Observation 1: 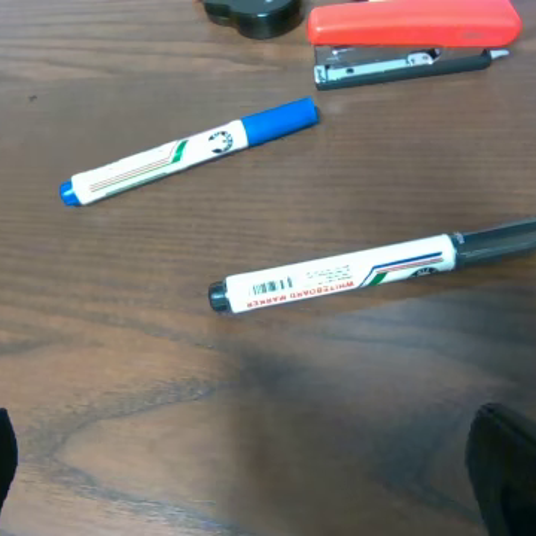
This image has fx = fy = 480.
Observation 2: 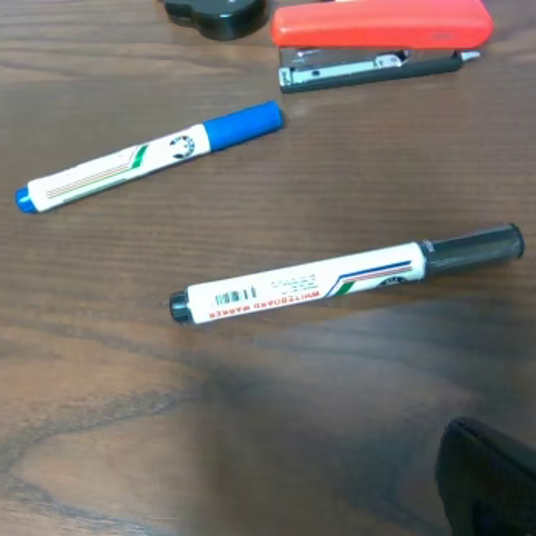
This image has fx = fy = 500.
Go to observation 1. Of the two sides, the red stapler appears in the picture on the right.
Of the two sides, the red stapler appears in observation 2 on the right.
